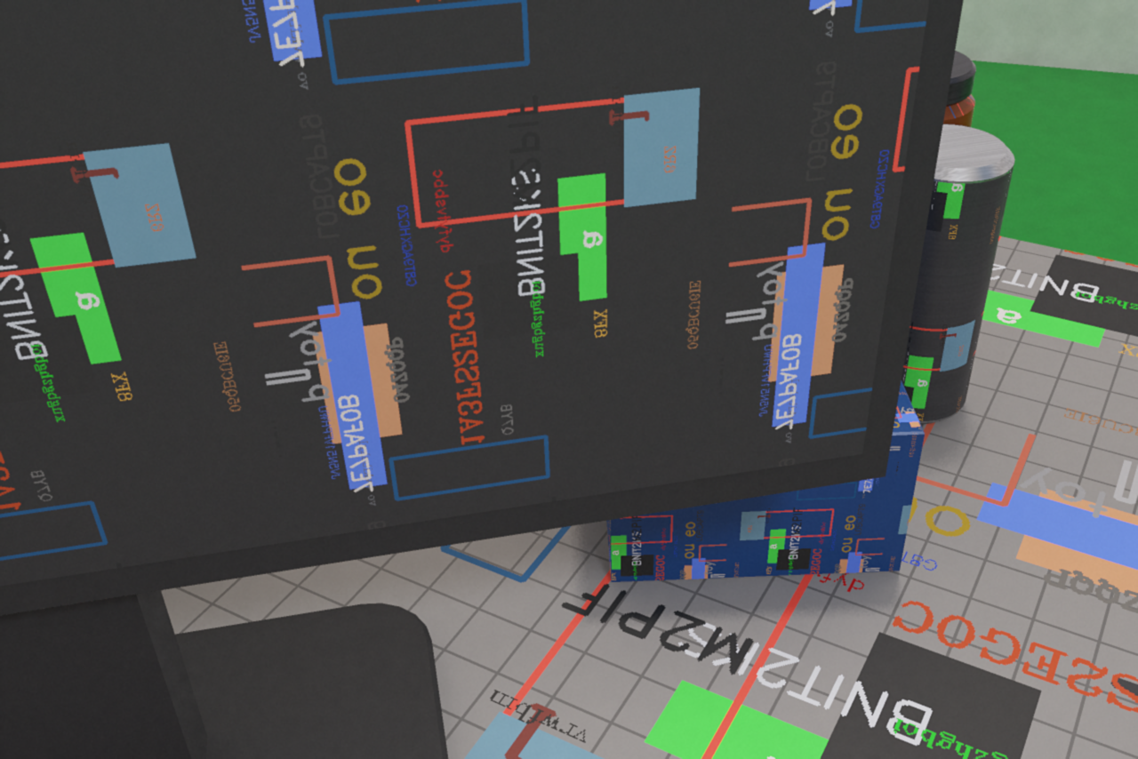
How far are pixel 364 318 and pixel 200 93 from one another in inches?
2.66

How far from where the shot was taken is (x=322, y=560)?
0.34 m

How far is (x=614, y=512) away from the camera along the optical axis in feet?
1.15

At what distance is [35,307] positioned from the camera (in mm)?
278

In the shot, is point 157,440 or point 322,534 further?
point 322,534

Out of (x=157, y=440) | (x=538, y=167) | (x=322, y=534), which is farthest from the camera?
(x=322, y=534)

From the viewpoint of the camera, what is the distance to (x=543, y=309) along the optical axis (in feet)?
1.00

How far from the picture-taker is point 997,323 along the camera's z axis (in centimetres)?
64.2

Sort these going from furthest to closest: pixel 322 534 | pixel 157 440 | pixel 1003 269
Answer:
1. pixel 1003 269
2. pixel 322 534
3. pixel 157 440

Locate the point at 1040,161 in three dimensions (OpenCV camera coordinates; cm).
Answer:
(93.4, -43.2, 236.0)

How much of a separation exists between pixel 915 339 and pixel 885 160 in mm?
254

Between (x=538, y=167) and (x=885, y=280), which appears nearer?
(x=538, y=167)

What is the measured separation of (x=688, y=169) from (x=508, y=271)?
0.05 metres

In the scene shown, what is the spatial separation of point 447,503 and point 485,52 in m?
0.13

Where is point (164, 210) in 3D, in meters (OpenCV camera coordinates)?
(-0.092, -0.039, 0.271)

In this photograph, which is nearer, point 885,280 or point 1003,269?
point 885,280

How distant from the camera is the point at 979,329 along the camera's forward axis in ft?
1.80

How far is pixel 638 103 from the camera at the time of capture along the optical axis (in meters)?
0.28

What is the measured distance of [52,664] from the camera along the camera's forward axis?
35.5 cm

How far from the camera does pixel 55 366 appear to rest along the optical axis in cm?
28.8

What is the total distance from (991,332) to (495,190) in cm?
42.6

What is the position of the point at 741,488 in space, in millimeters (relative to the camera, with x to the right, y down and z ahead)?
(51, 33, 356)

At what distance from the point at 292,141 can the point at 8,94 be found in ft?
0.19
